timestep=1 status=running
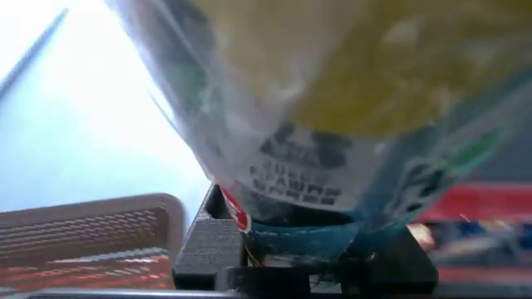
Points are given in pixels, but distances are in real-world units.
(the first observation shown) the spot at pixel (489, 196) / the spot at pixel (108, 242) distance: 41.6 centimeters.
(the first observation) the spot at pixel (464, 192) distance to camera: 25.6 centimeters.
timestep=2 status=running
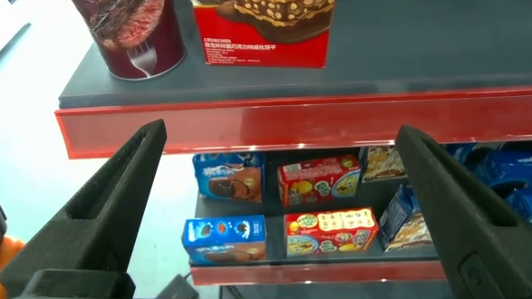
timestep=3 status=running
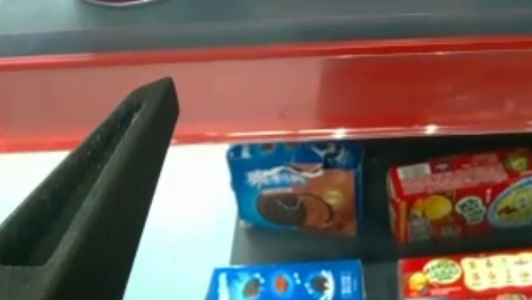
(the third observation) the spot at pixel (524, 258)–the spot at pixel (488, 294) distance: 4.9 centimeters.
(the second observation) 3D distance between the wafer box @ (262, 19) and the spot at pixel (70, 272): 18.7 centimeters.
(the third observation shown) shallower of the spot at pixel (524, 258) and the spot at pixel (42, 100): The spot at pixel (42, 100).
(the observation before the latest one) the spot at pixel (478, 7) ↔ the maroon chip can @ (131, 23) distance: 30.6 centimeters.
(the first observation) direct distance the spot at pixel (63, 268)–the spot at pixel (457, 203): 45.2 centimeters.
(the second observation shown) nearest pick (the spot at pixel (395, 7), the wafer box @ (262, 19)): The wafer box @ (262, 19).
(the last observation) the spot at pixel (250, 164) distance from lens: 58.9 centimeters.
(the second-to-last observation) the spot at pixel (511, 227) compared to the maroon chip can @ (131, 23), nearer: The spot at pixel (511, 227).
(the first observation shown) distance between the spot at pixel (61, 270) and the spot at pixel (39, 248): 3.7 centimeters.
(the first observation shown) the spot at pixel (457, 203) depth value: 26.4 centimeters.
